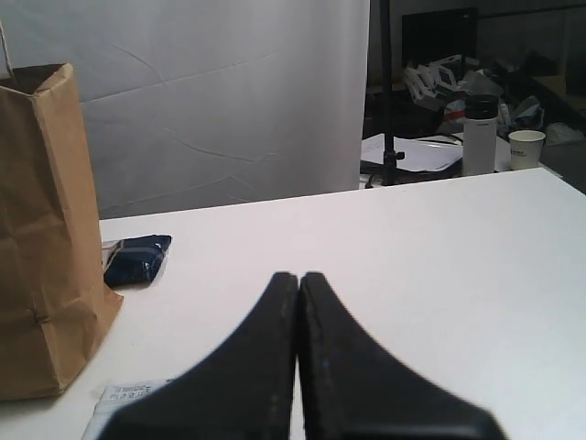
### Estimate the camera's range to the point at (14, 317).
356mm

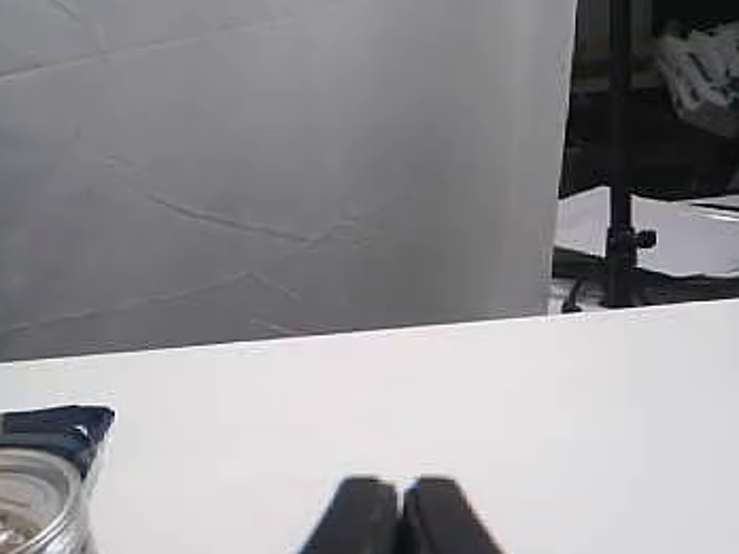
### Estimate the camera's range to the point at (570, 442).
550mm

